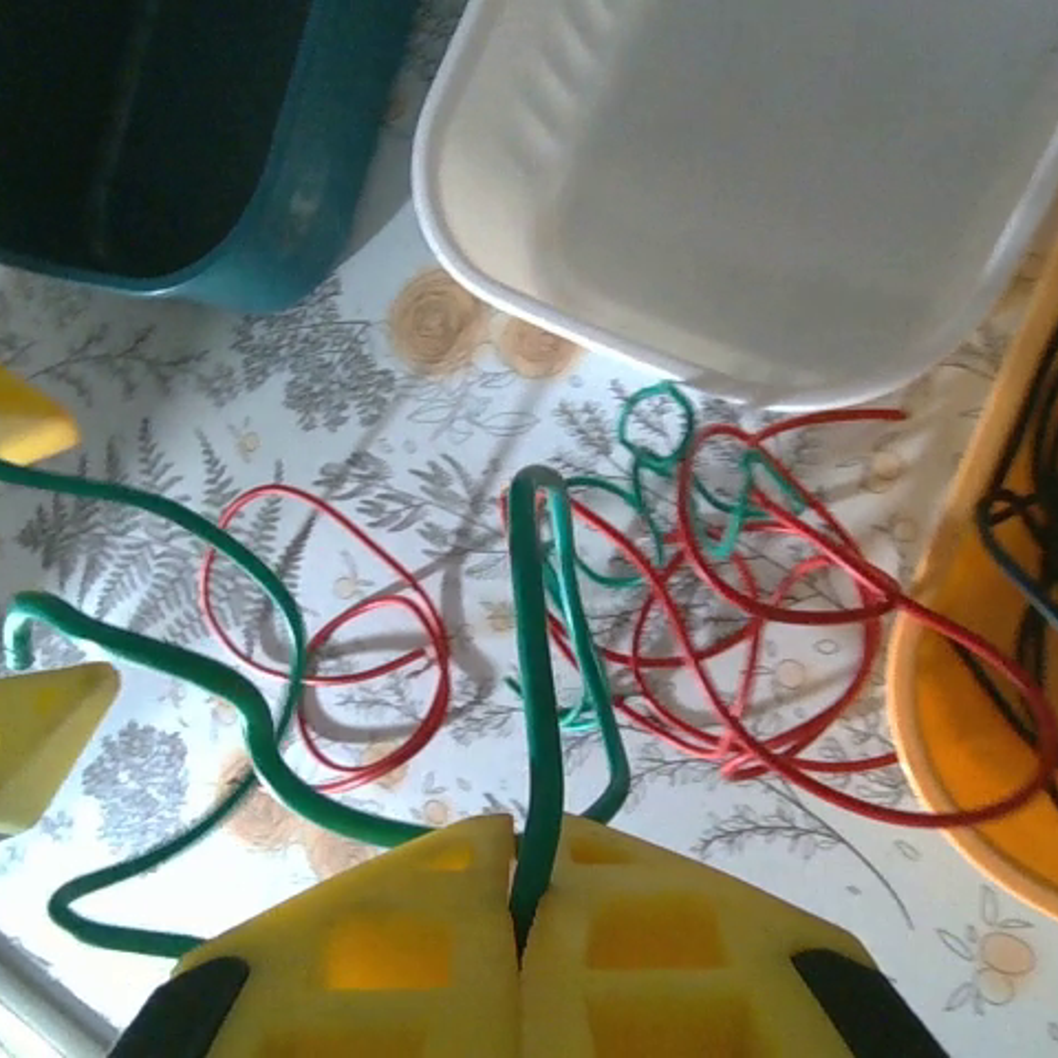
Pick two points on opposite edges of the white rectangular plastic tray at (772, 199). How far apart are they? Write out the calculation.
Physical size ≈ 15.9 cm
Edge pixels: (417, 203), (1052, 203)
Size in pixels = 1052 - 417 = 635 px
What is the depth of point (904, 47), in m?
0.261
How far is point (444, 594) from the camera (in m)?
0.307
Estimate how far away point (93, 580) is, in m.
0.368
